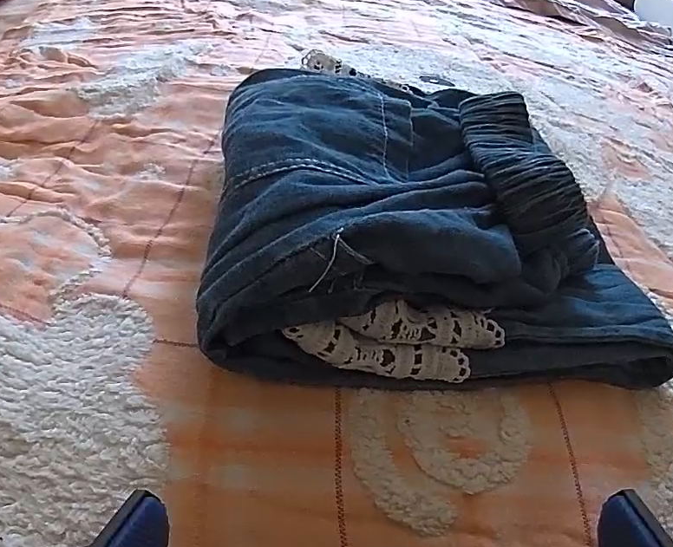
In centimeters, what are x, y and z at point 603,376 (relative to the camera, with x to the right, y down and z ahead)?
(10.4, 3.8, 18.7)

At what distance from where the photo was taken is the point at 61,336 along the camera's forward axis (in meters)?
0.17

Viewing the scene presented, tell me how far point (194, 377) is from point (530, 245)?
0.419 ft

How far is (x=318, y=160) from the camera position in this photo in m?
0.18

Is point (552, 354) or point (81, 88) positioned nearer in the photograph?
point (552, 354)

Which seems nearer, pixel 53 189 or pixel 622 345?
pixel 622 345

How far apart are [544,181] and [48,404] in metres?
0.19

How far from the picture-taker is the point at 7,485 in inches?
4.99

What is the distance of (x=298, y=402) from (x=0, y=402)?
9.9 centimetres

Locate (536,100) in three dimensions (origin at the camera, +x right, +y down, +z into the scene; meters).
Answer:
(0.172, -0.158, 0.434)

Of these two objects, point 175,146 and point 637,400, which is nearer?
point 637,400

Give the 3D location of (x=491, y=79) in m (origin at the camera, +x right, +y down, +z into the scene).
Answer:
(0.137, -0.182, 0.456)

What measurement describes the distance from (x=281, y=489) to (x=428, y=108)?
0.647 ft

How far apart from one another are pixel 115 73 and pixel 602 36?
0.78m

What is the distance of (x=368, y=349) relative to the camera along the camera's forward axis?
16.8 centimetres

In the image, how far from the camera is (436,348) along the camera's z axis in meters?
0.17

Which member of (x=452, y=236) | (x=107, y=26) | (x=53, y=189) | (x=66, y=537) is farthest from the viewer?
(x=107, y=26)

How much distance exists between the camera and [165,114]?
31.8 cm

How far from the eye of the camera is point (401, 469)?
0.497ft

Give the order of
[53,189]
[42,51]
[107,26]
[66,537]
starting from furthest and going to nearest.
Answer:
[107,26] > [42,51] > [53,189] > [66,537]

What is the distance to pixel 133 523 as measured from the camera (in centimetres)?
8.7

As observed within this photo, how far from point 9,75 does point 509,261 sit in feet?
1.39

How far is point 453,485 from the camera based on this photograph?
149 millimetres
